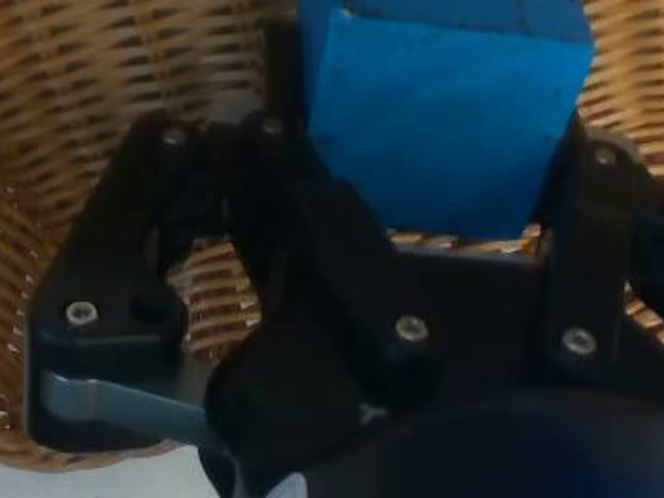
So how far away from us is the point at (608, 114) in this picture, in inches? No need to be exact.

Roughly 12 inches

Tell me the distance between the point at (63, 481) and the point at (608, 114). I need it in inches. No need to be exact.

Roughly 9 inches

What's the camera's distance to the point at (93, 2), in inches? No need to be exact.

Roughly 11 inches

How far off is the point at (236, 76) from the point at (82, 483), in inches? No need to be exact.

Roughly 8 inches

